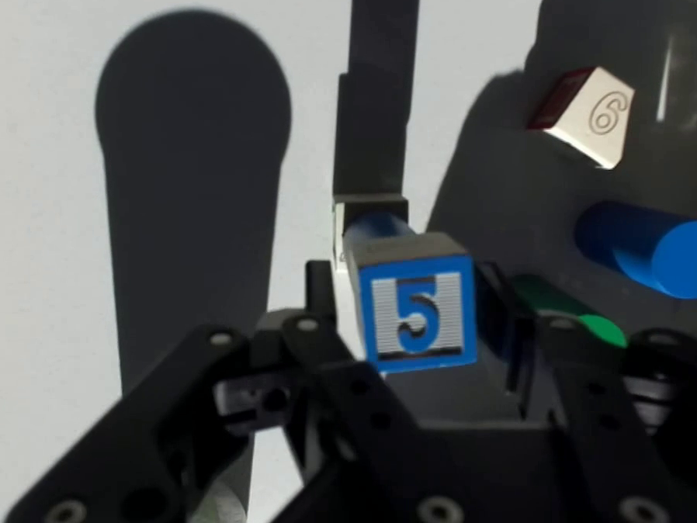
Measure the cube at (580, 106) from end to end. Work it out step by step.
Actual size ≈ 3.4 cm
Edges: (552, 91), (626, 131)
Size in the image = √((626 − 552)² + (131 − 91)²) = 84 px
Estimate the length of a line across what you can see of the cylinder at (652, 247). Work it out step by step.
Actual size ≈ 3.0 cm
Edges: (645, 284), (660, 211)
Size in the image = √((660 − 645)² + (284 − 211)²) = 75 px
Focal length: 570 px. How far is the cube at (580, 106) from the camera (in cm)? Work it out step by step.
Depth = focal length × actual size ÷ size in the image = 570 × 3.4 ÷ 84 = 23.1 cm
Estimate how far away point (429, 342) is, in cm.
14.6
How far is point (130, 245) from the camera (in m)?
0.267
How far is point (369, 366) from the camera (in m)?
0.103
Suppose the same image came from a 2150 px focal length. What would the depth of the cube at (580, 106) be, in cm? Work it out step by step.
Depth = focal length × actual size ÷ size in the image = 2150 × 3.4 ÷ 84 = 87.0 cm
